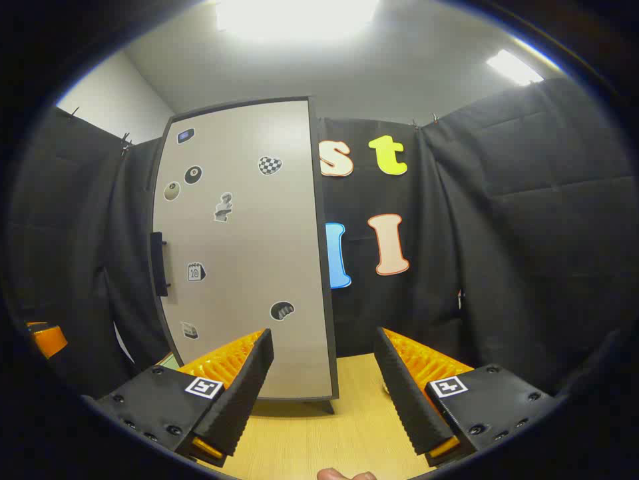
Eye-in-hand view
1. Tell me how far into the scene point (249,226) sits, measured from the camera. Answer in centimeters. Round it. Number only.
39
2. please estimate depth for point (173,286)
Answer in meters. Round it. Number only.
0.37
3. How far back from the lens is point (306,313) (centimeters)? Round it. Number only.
39
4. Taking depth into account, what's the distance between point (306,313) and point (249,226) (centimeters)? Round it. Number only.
22
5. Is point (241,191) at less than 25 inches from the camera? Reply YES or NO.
YES
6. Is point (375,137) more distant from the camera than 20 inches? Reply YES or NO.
YES
